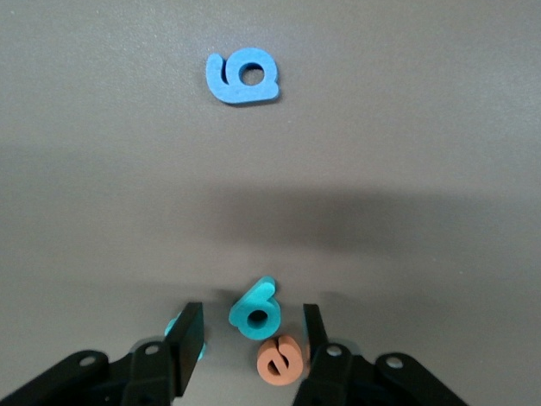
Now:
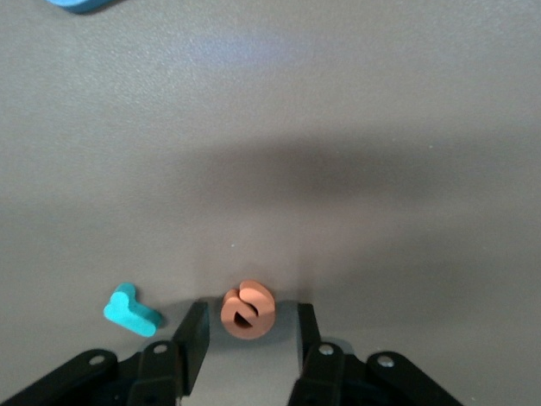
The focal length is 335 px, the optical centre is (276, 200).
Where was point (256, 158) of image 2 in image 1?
[325, 245]
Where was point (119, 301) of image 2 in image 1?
hidden
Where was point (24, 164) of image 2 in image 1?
[142, 199]
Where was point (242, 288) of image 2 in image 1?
[281, 343]
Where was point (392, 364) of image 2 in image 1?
on the gripper
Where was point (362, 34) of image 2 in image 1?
[433, 178]
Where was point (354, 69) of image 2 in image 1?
[419, 201]
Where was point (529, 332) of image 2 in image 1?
out of view
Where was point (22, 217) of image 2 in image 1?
[125, 237]
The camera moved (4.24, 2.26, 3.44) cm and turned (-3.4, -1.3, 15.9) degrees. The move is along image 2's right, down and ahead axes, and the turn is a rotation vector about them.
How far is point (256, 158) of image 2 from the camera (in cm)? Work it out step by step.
Match in image 1: (325, 245)
Lens distortion: small
Corrected for the turn = (325, 245) rotated by (3.4, 1.3, -15.9) degrees = (340, 209)
Shift in x = 340 - 256 = 84 px
Pixels from centre = 340 - 276 = 64 px
Depth = (focal length * move right - pixels from centre * move ahead) / shift = (335 * 4.24 - 64 * 3.44) / 84 = (1420.4 - 220.16) / 84 = 1200.24 / 84 = 14.3 cm
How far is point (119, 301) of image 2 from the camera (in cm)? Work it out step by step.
Match in image 1: hidden, so can't triangulate
Depth: about 14.8 cm
